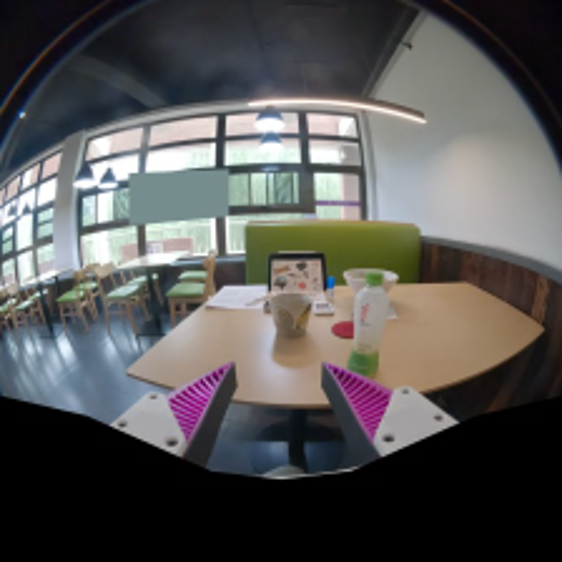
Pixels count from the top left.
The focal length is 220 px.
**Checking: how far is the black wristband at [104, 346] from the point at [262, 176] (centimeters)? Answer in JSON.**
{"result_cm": null}

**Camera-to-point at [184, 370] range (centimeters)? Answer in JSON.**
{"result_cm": 39}

